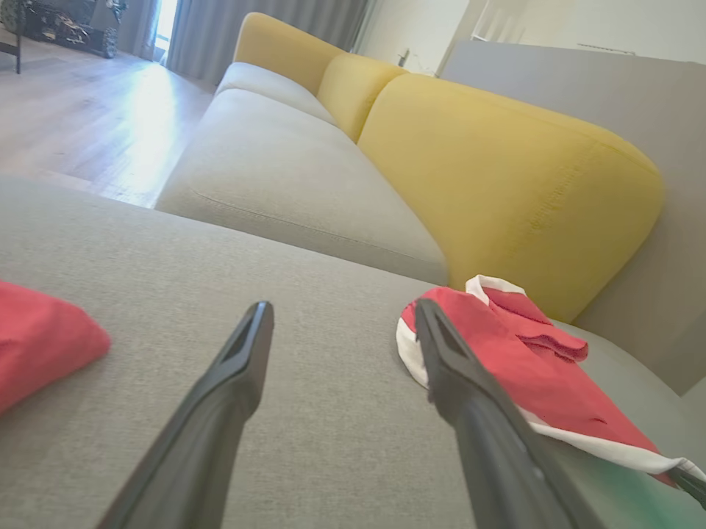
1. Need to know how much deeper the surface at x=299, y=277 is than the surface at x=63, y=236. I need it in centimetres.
9
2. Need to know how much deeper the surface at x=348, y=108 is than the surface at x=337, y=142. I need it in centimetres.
59
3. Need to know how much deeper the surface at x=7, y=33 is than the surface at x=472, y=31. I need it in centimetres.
38
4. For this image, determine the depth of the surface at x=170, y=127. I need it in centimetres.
181
